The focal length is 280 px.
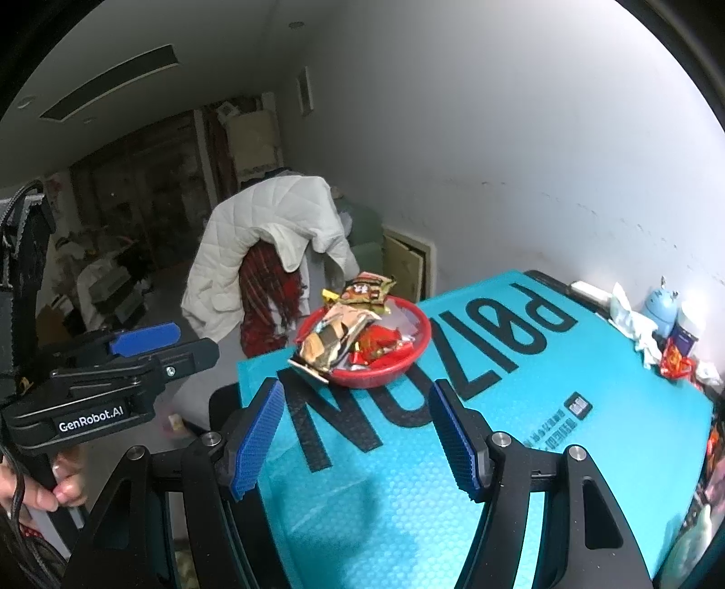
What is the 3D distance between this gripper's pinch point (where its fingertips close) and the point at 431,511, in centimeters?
18.5

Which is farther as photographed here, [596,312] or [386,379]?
[596,312]

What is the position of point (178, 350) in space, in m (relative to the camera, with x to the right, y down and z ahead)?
(-0.099, 0.023, 0.132)

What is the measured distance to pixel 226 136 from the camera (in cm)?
241.1

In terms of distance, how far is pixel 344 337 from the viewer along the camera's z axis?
0.302 meters

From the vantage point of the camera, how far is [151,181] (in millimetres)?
2498

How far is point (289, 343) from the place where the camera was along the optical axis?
34.09 inches

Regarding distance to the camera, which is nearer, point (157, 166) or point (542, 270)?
point (542, 270)

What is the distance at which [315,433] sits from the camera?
0.986ft

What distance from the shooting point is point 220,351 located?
2.865 ft

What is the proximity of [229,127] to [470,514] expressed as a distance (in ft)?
10.754

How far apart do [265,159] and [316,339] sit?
294.0 cm

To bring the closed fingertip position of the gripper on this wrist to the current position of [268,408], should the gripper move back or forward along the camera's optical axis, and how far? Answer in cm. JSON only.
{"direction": "back", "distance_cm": 3.2}

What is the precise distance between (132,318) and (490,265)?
2.809 metres

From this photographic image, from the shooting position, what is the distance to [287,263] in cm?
77.6

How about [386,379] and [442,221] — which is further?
[442,221]

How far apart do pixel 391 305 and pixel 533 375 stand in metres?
0.226

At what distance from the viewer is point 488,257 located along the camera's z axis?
0.766 meters

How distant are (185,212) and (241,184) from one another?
1032mm

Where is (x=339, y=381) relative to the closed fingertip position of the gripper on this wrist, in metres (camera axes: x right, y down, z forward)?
(-0.022, 0.047, 0.192)

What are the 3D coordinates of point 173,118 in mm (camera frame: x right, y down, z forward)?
(-2228, -2340, 2241)

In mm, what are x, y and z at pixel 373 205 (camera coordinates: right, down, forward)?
(82, -525, 1333)

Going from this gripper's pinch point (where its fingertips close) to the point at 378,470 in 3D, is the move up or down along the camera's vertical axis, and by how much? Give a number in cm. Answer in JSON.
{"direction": "down", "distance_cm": 12.9}

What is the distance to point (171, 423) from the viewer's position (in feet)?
2.917

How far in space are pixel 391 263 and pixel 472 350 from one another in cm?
91.4

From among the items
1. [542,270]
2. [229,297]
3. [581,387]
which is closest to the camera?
[581,387]

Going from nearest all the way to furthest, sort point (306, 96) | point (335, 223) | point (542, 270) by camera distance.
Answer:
point (542, 270) < point (335, 223) < point (306, 96)
